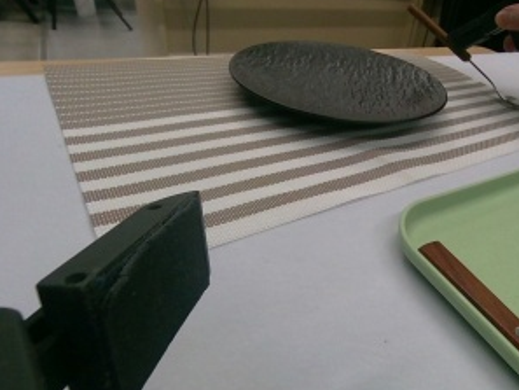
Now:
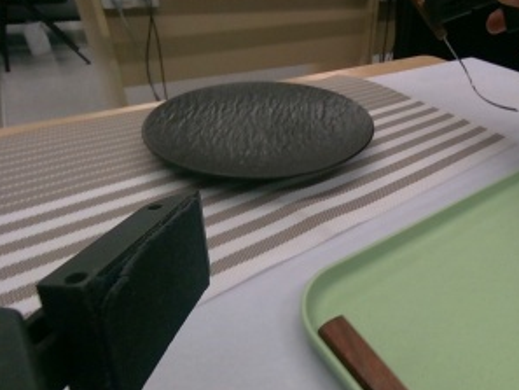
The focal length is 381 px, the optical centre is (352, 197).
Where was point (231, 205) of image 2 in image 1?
[314, 144]
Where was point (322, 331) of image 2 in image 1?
[422, 251]
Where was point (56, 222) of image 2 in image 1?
[157, 137]
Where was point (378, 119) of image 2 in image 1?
[447, 90]
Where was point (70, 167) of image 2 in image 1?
[161, 94]
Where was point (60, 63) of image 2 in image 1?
[103, 27]
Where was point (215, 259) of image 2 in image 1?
[307, 185]
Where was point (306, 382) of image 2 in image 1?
[405, 294]
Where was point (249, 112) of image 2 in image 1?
[322, 69]
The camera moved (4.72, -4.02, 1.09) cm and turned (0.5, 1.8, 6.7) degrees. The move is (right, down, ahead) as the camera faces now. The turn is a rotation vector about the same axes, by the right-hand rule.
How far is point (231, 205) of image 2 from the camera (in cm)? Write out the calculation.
In image 1: (314, 144)
Lens distortion: small
With the camera's turn undone = (314, 144) rotated by (-0.5, -1.8, -6.7) degrees = (296, 153)
Shift in x = 296 − 231 = 65 px
Pixels from centre = 296 − 352 = -56 px
Depth = (focal length × move right − pixels from centre × move ahead) / shift = (381 × 4.72 − (-56) × 1.09) / 65 = (1798.32 − (-61.04)) / 65 = 1859.36 / 65 = 28.6 cm
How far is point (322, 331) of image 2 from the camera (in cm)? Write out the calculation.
In image 1: (422, 251)
Lens distortion: small
With the camera's turn undone = (422, 251) rotated by (-0.5, -1.8, -6.7) degrees = (416, 246)
Shift in x = 416 − 322 = 94 px
Pixels from centre = 416 − 352 = 64 px
Depth = (focal length × move right − pixels from centre × move ahead) / shift = (381 × 4.72 − 64 × 1.09) / 94 = (1798.32 − 69.76) / 94 = 1728.56 / 94 = 18.4 cm
